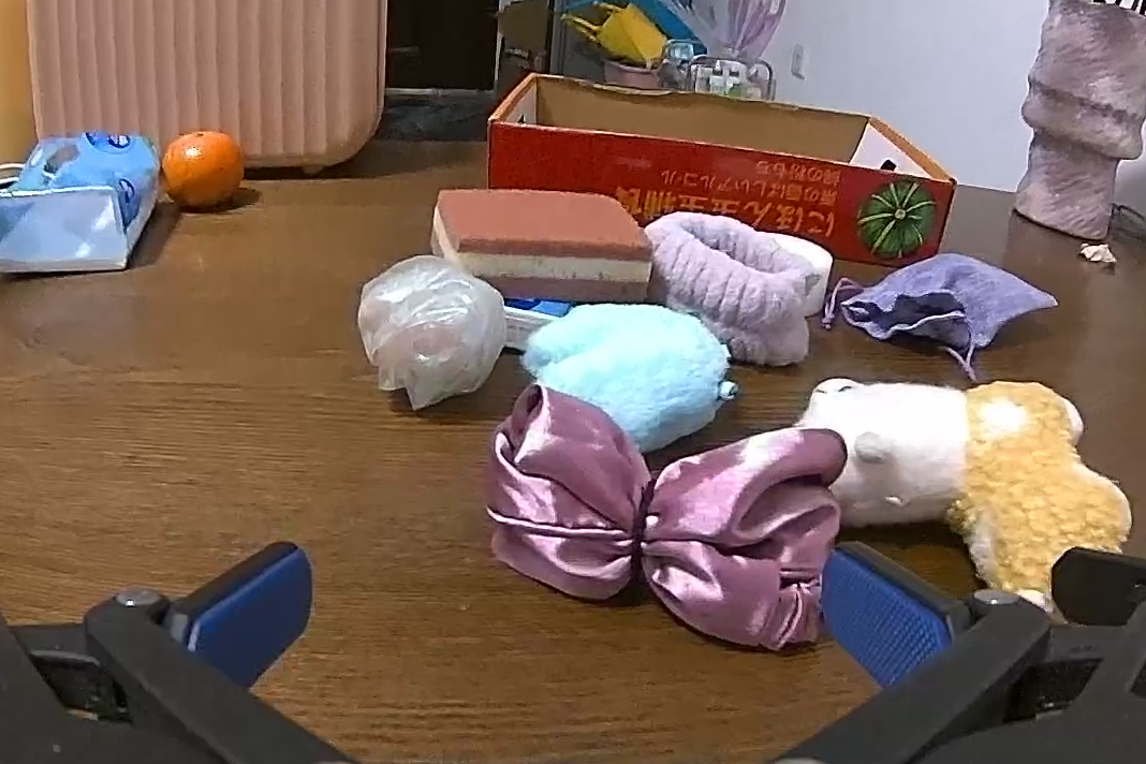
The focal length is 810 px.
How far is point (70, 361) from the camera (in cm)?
34.4
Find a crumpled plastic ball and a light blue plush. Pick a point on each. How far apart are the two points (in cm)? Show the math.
Crumpled plastic ball: pixel (428, 328), depth ≈ 31.3 cm
Light blue plush: pixel (627, 371), depth ≈ 31.4 cm
Difference in the image plane ≈ 8.0 cm
Depth difference = 31.4 - 31.3 = 0.1 cm
Distance = √(difference in the image plane² + depth difference²) = √(8.0² + 0.1²) = 8.0 cm
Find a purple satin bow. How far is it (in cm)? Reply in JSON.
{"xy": [659, 505], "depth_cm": 23.2}
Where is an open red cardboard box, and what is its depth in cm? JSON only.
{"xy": [713, 162], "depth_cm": 51.4}
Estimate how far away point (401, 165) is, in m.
0.656
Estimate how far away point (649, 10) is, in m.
2.563
